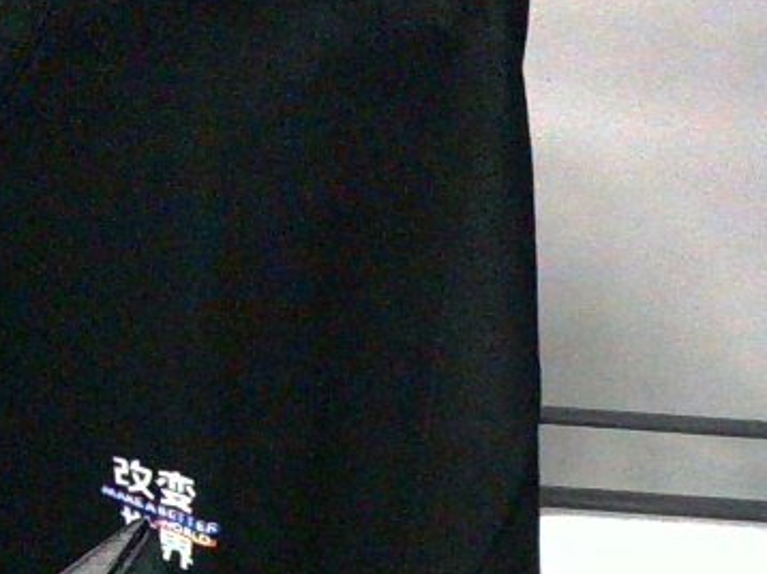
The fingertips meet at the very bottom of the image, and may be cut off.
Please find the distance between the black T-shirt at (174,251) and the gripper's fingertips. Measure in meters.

0.159 m

